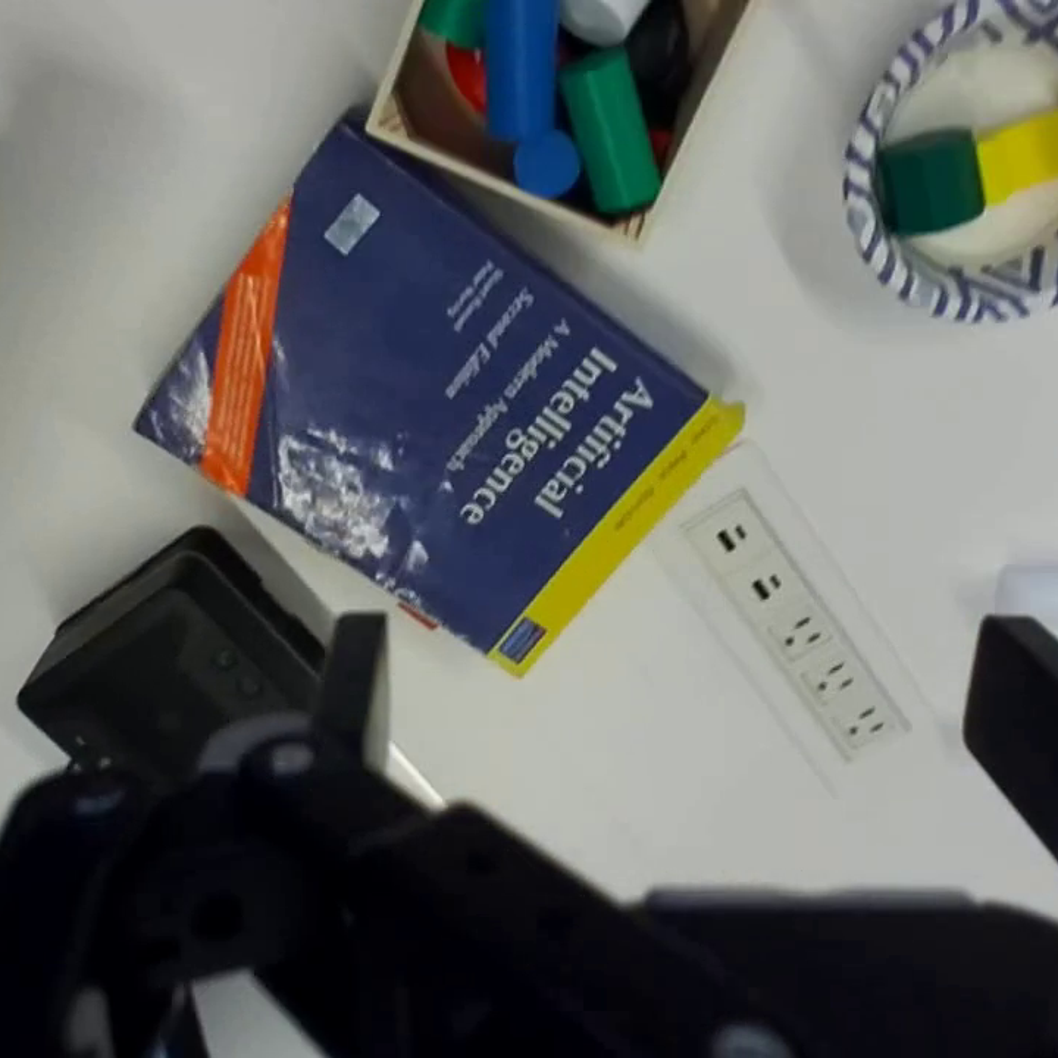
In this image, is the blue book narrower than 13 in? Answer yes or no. Yes.
